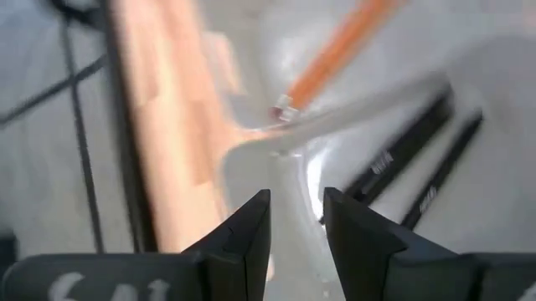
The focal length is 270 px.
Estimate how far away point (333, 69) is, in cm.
23.5
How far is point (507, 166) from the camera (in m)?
0.186
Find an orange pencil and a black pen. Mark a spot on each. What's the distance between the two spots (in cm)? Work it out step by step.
Orange pencil: at (363, 21), depth ≈ 22.0 cm
Black pen: at (471, 125), depth ≈ 19.0 cm
Offset across the image ≈ 11.1 cm
Depth offset = 22.0 - 19.0 = 3.0 cm
Straight-line distance = √(offset across the image² + depth offset²) = √(11.1² + 3.0²) = 11.5 cm
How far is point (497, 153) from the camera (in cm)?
18.8
